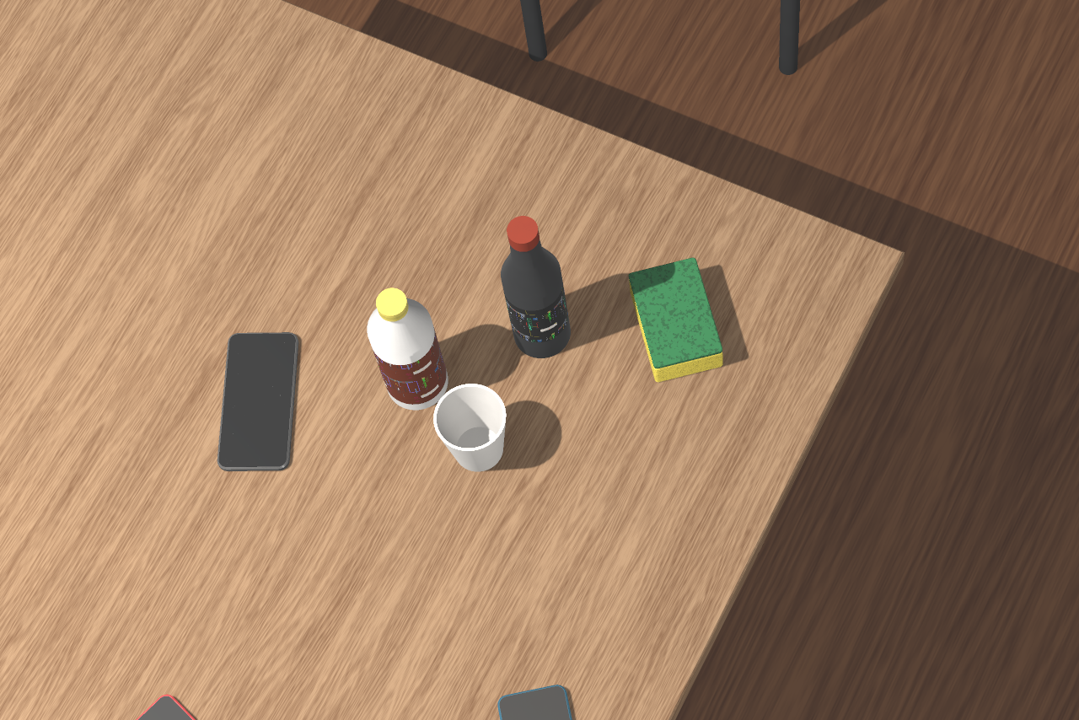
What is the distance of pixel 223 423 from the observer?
233.8 cm

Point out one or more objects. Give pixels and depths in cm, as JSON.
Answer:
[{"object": "bottle", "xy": [534, 292], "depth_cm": 221.6}]

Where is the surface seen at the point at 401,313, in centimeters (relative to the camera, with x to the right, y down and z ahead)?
(-13.3, -4.5, 217.4)

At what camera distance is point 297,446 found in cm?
233.0

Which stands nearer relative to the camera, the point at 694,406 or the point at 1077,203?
the point at 694,406

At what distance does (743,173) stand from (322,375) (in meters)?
1.137

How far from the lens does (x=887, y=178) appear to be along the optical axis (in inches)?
130.01

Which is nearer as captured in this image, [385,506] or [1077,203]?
[385,506]

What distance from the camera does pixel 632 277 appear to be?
2333mm

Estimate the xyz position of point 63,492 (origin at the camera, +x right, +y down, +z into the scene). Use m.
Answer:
(-0.491, 0.137, 2.330)

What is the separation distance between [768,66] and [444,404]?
131.9 cm

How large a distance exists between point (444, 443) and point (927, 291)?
1190 mm

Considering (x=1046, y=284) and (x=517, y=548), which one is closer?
(x=517, y=548)

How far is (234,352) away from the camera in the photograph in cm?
237.1

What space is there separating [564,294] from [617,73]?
3.940ft

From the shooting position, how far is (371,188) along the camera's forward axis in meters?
2.449

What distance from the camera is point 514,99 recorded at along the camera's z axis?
2.480m

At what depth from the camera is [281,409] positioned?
7.676ft
